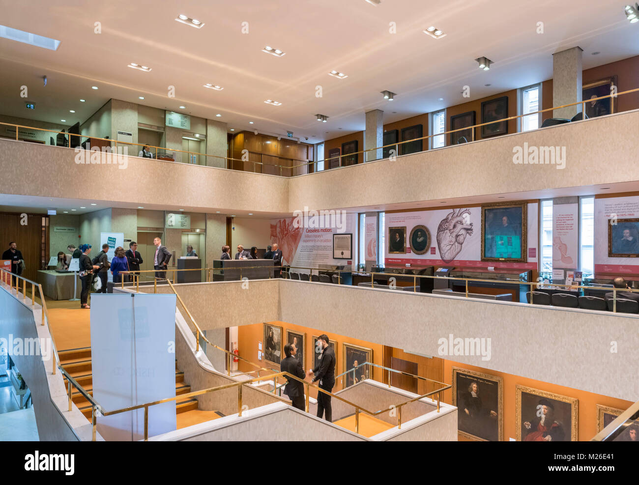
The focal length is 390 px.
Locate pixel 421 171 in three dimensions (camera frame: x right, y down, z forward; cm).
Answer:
(311, -218, 1186)

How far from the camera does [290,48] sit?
34.0ft

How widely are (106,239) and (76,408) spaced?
32.9ft

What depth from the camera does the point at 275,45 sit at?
1020 centimetres

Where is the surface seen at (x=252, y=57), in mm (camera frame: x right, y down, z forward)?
(-1871, -5193, 10891)

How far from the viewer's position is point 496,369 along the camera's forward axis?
8242mm

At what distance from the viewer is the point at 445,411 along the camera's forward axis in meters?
7.75

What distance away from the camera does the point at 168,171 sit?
13.2m

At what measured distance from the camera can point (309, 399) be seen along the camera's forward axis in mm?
8914

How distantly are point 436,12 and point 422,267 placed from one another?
8.27m

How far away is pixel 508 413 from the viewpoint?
408 inches

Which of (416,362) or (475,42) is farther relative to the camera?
(416,362)

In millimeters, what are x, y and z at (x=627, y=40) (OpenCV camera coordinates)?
(7666, -5029, 9648)

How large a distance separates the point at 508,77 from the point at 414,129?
4297 mm

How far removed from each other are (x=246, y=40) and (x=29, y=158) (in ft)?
21.9

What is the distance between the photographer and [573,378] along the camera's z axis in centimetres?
730

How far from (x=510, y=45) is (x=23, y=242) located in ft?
63.8

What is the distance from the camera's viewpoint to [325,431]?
19.1ft

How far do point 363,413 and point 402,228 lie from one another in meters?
7.95

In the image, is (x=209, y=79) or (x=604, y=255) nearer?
(x=604, y=255)
